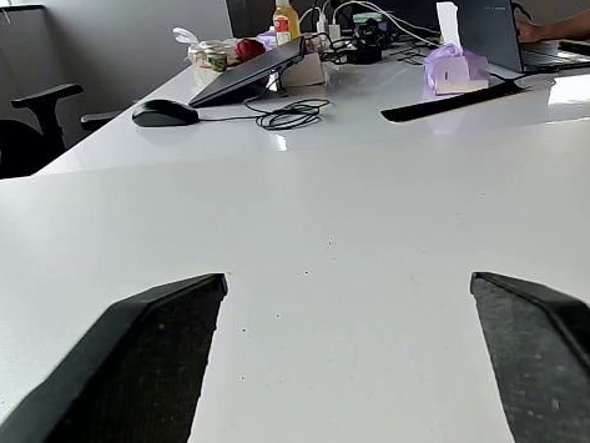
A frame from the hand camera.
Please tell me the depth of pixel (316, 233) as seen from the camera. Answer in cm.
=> 34.0 centimetres
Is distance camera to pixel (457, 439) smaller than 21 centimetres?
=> yes
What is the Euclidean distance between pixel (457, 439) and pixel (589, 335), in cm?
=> 13.5 centimetres
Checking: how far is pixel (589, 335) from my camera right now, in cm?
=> 5.5 centimetres
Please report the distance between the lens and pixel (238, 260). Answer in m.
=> 0.317 metres
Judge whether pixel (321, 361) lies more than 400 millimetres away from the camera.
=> no
